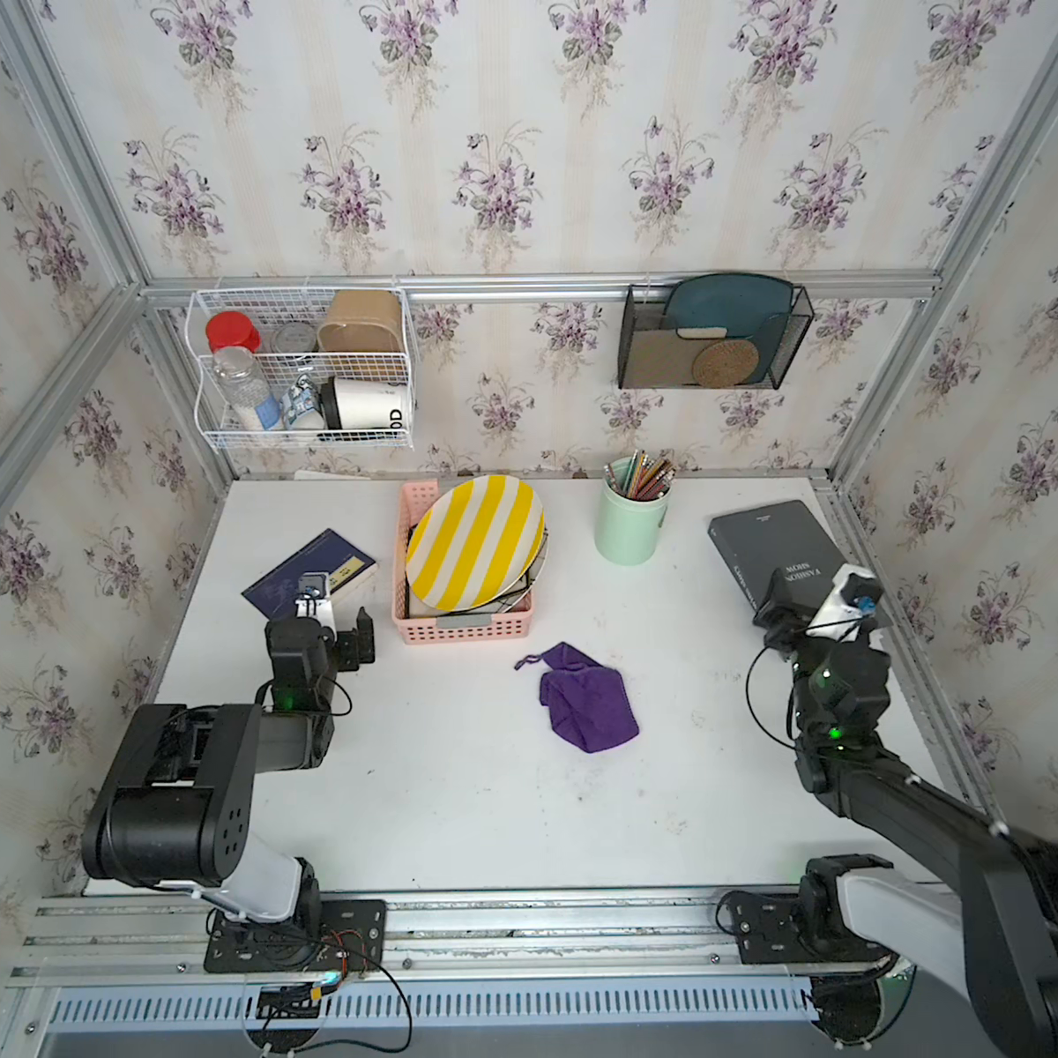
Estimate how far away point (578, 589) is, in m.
1.072
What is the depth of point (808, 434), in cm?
122.3
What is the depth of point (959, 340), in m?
0.963
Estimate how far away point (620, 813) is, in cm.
84.4
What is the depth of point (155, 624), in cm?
101.9
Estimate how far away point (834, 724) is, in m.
0.652
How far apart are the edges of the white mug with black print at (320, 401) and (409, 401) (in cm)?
12.7
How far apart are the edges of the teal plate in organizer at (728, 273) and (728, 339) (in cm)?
9.1
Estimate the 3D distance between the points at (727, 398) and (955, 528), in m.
0.412
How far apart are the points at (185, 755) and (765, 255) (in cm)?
98.0
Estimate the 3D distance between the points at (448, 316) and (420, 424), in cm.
22.4
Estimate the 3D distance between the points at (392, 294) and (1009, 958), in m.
0.954
